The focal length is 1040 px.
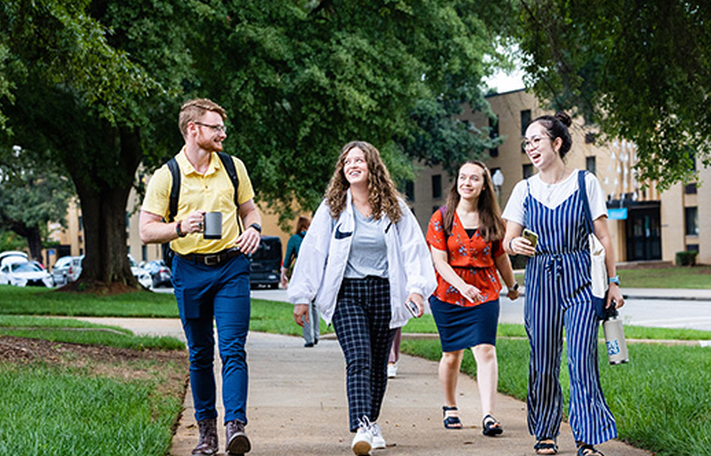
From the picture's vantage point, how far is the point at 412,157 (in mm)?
54068

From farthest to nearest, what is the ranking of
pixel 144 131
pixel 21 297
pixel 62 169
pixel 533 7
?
pixel 62 169 > pixel 21 297 > pixel 144 131 > pixel 533 7

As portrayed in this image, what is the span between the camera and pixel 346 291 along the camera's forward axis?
21.3 feet

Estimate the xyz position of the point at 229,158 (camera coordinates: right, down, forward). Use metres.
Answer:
(-0.78, -0.43, 6.43)

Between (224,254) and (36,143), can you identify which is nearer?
(224,254)

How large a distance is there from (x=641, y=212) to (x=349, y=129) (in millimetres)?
37641

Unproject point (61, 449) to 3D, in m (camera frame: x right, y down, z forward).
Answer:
(-1.51, 1.14, 5.35)

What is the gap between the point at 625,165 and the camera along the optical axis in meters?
54.1

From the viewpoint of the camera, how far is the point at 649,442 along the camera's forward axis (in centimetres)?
635

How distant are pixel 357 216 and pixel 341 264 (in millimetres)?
334

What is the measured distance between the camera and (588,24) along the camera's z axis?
35.3 feet

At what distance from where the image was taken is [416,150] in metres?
53.0

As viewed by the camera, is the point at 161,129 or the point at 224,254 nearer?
the point at 224,254

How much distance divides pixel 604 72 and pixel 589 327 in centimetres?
542

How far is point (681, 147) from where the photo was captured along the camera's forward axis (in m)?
15.8

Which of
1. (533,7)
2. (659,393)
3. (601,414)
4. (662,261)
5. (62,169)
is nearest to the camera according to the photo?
(601,414)

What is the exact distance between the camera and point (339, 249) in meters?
6.44

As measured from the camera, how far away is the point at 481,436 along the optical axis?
23.2 ft

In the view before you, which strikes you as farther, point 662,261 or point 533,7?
point 662,261

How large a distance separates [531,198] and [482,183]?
46.7 inches

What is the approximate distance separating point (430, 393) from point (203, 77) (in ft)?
59.5

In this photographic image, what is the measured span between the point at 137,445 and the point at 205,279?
1041 millimetres

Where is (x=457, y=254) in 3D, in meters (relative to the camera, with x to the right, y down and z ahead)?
(0.73, 0.19, 7.40)
